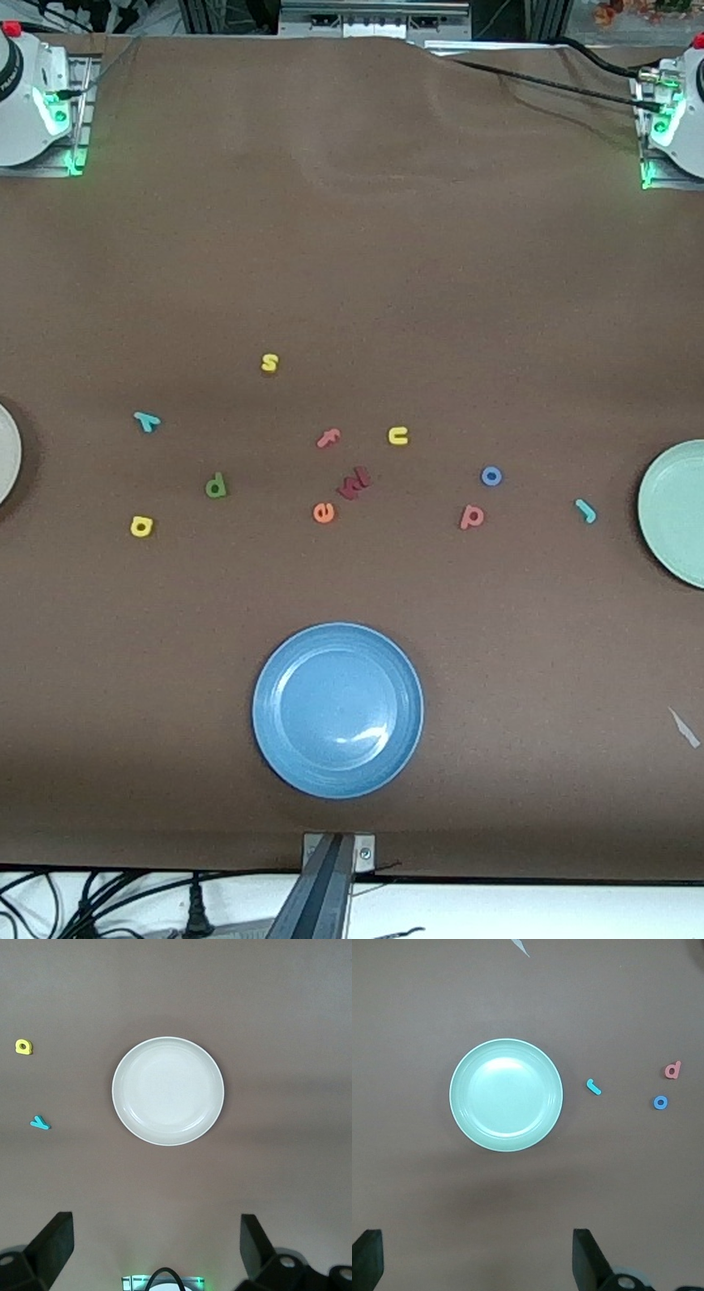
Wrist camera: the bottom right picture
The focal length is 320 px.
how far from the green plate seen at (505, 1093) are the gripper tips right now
42.9 cm

